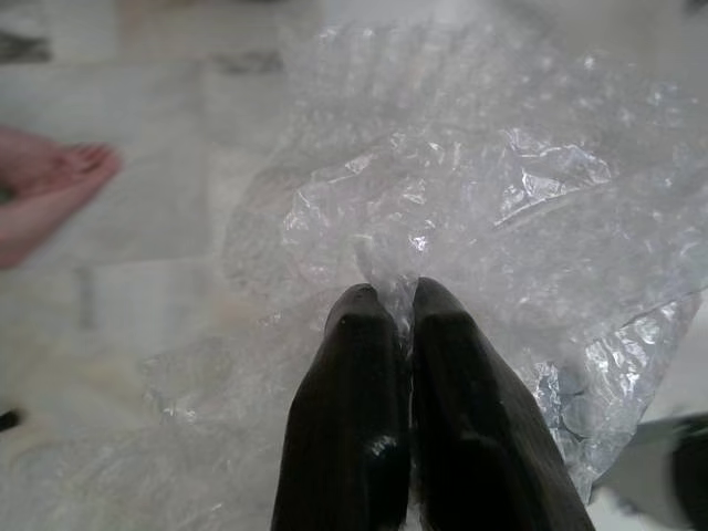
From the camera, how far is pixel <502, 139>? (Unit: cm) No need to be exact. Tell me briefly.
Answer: From the lens, pixel <502, 139> is about 12 cm away.
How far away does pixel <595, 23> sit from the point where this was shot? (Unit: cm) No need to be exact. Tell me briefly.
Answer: Seen from the camera, pixel <595, 23> lies at a depth of 86 cm.
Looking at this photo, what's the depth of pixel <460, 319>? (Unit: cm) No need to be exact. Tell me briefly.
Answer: Relative to the camera, pixel <460, 319> sits at a depth of 7 cm.
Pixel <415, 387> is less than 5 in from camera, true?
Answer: Yes
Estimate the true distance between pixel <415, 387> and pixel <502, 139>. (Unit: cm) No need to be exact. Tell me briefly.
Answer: The direct distance between pixel <415, 387> and pixel <502, 139> works out to 8 cm.
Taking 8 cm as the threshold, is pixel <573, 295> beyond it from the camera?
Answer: Yes
